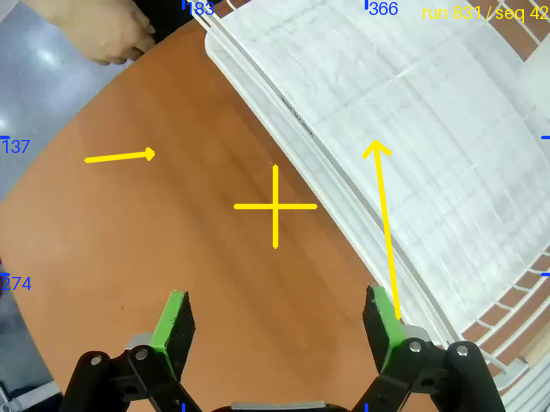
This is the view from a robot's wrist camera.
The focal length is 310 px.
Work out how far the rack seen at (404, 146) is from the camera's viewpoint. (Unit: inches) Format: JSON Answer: {"result_in": 12}
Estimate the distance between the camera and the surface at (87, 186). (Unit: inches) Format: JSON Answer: {"result_in": 13}
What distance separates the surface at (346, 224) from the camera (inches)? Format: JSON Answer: {"result_in": 12}
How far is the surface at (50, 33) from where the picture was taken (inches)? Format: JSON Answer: {"result_in": 49}
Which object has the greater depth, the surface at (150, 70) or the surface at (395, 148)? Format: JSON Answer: {"result": "surface at (150, 70)"}
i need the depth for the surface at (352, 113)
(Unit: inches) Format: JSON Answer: {"result_in": 12}
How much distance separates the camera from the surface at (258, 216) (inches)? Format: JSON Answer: {"result_in": 12}
